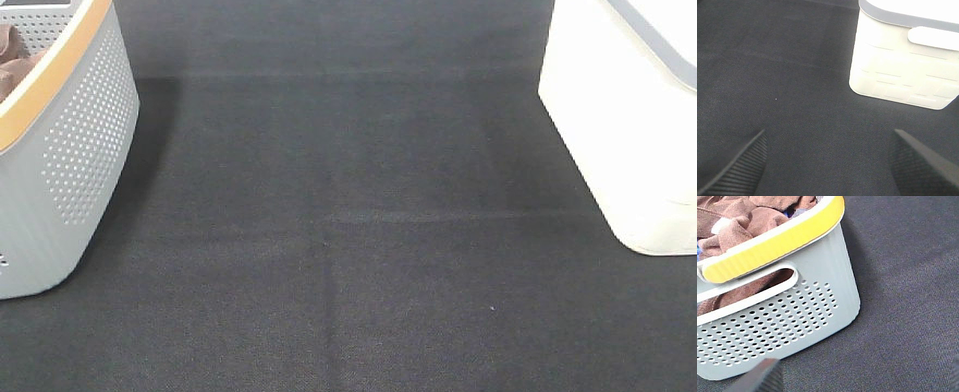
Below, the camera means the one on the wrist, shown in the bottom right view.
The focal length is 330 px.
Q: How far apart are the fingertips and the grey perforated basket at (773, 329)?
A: 27.4 cm, roughly.
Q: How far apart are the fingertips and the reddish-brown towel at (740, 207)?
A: 44.5 cm, roughly.
